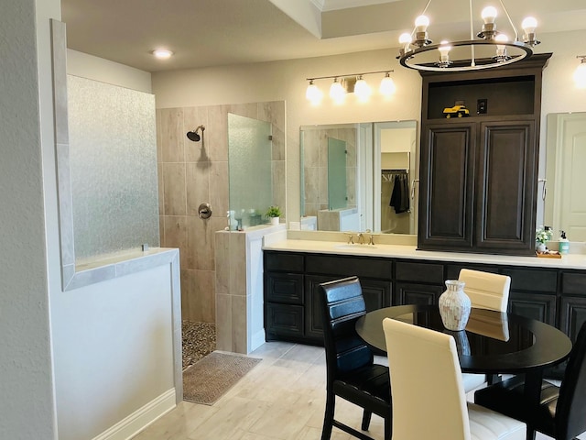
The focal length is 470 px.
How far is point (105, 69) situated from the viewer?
4582 mm

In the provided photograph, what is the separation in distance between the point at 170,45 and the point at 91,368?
110 inches

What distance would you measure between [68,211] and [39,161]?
1.60 meters

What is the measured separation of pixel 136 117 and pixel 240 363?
6.98 feet

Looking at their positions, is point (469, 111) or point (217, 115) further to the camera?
point (217, 115)

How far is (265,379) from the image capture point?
3.53 metres

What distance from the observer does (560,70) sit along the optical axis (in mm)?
3709

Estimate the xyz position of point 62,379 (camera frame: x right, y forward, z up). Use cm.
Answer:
(-112, 227, -77)

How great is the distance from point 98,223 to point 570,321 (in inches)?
127

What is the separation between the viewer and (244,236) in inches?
157

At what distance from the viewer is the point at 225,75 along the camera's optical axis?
4.82 m

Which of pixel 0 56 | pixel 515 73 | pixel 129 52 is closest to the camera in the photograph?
pixel 0 56

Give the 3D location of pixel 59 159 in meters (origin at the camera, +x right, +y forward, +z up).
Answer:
(-1.10, 2.20, 0.29)

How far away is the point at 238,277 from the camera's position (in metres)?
4.03

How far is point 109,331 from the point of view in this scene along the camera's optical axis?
2566 mm

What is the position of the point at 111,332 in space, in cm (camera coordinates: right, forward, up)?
(-100, 258, -62)

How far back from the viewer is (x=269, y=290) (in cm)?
427

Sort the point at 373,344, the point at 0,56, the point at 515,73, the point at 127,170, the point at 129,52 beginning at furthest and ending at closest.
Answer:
the point at 129,52 > the point at 515,73 > the point at 127,170 > the point at 373,344 > the point at 0,56

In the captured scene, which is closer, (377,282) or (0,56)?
(0,56)

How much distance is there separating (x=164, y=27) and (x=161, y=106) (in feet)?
5.43

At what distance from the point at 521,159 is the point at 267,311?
2.48 metres

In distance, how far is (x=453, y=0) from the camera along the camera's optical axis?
344 cm
